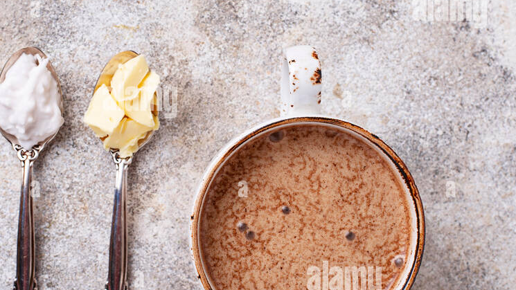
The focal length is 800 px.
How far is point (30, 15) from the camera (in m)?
0.35
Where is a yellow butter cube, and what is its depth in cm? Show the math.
Location: (145, 102)
Edges: (139, 122), (151, 71)
Size in pixels = √((151 − 139)² + (122 − 71)²) = 52 px
Physical size ≈ 2.2 cm
Depth = focal length × physical size / size in pixels = 800 × 2.2 / 52 = 33.8 cm
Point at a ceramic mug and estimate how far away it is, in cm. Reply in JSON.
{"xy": [292, 115], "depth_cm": 29.3}
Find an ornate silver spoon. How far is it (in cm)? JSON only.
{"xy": [25, 246], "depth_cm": 34.3}
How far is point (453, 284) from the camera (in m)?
0.35
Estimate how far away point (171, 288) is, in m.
0.35
